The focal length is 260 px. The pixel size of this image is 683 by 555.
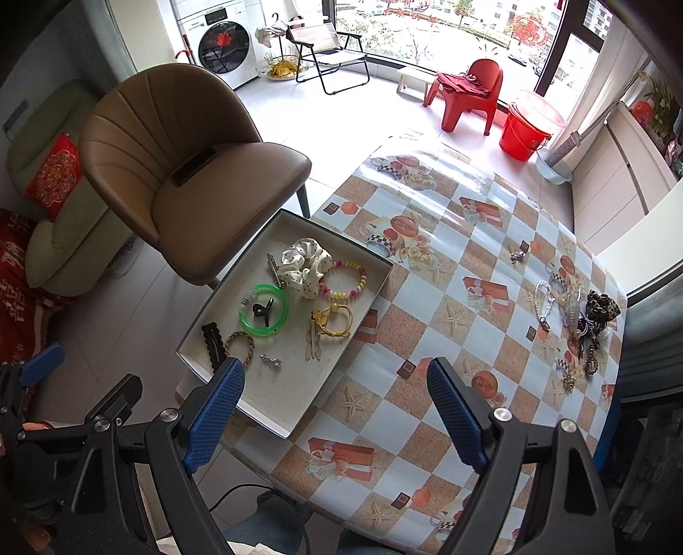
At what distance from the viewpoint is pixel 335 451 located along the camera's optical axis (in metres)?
0.322

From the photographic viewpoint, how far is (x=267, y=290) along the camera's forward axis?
0.401 meters

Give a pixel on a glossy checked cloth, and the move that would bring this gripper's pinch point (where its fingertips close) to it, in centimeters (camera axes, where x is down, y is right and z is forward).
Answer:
(448, 299), offset (-2.3, 18.4, 26.9)

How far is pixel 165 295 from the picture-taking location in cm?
102.0

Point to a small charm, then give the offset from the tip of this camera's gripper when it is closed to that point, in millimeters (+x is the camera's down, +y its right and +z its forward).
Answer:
(519, 254), offset (-109, 363, 292)

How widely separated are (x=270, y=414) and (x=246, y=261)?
0.793ft

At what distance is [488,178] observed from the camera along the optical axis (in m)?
0.482

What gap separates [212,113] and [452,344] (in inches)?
35.44

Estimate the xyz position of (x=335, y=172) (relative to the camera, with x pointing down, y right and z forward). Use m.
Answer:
(-0.607, 0.006, 1.244)

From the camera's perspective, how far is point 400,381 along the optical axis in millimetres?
357

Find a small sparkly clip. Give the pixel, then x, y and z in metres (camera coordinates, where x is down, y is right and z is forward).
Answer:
(271, 360), at (0.099, -0.090, 0.362)

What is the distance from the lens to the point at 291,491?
29.5 cm

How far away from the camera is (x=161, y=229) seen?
0.622 metres

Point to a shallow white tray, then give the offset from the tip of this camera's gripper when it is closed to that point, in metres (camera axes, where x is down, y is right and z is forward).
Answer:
(284, 395), offset (0.112, -0.072, 0.220)

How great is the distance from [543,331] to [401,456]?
0.338 m

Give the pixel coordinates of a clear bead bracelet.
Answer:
(544,299)

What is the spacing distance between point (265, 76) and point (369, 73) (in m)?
0.942

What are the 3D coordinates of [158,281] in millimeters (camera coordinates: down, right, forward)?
(-47, -838, 1046)

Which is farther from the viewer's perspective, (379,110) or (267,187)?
(379,110)

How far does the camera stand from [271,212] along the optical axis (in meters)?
0.660

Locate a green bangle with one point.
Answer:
[264,314]

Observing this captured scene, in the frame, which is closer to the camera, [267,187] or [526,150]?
[267,187]

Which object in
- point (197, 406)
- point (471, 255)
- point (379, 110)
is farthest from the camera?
point (379, 110)
